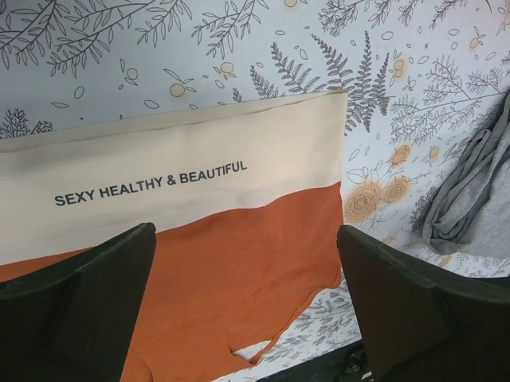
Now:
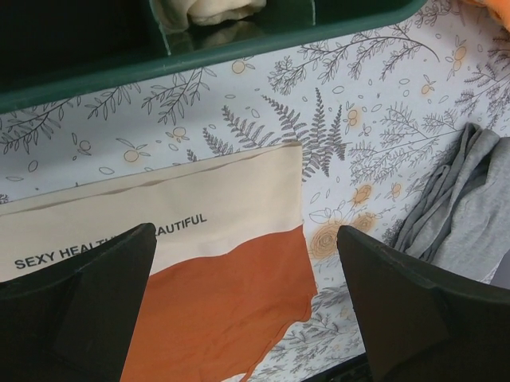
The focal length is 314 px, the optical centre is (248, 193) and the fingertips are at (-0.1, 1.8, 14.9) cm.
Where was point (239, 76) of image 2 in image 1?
[291, 10]
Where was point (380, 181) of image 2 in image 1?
[419, 142]
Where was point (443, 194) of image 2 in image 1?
[482, 160]
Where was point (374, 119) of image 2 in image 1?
[420, 73]
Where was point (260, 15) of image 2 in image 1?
out of view
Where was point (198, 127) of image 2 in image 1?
[245, 64]
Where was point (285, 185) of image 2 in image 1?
[327, 137]
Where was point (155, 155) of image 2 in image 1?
[201, 92]
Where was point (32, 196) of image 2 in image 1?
[76, 126]
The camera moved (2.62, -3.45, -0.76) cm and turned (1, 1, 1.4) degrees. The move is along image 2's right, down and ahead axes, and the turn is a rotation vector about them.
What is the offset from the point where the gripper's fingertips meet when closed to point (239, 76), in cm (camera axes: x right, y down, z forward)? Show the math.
Same point in image 1: (291, 10)
Lens distortion: small
Corrected for the turn = (291, 10) rotated by (-1, -1, -1.4) degrees = (281, 17)
Disparity in y = 17 − 76 = -59 px
Pixels from centre = 17 − 193 = -176 px
Depth = (focal length × move down − pixels from centre × move ahead) ÷ disparity = (314 × (-3.45) − (-176) × (-0.76)) ÷ (-59) = (-1083.3 − 133.76) ÷ (-59) = -1217.06 ÷ (-59) = 20.6 cm
Right of the camera ≈ -0.6 cm
Down from the camera ≈ -7.8 cm
Offset = (right, down, depth) − fingertips = (-0.6, -7.8, 20.6) − (-0.1, 1.8, 14.9) = (-0.5, -9.6, 5.7) cm
Between the fingers? no
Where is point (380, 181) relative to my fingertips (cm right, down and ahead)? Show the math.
Same point in image 1: (419, 142)
Lens distortion: small
Corrected for the turn = (419, 142) rotated by (-1, -1, -1.4) degrees = (410, 144)
Disparity in y = 144 − 181 = -37 px
Pixels from centre = 144 − 193 = -49 px
Depth = (focal length × move down − pixels from centre × move ahead) ÷ disparity = (314 × (-3.45) − (-49) × (-0.76)) ÷ (-37) = (-1083.3 − 37.24) ÷ (-37) = -1120.54 ÷ (-37) = 30.3 cm
Right of the camera ≈ 12.8 cm
Down from the camera ≈ -1.3 cm
Offset = (right, down, depth) − fingertips = (12.8, -1.3, 30.3) − (-0.1, 1.8, 14.9) = (12.9, -3.1, 15.4) cm
Between the fingers? no
